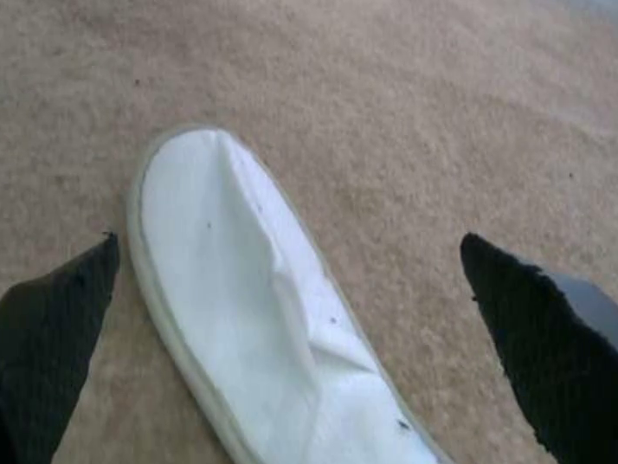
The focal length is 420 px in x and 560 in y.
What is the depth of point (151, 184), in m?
0.249
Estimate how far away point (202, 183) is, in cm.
25.6
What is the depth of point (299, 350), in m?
0.207
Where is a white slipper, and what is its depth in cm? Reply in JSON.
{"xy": [259, 329], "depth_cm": 21.6}
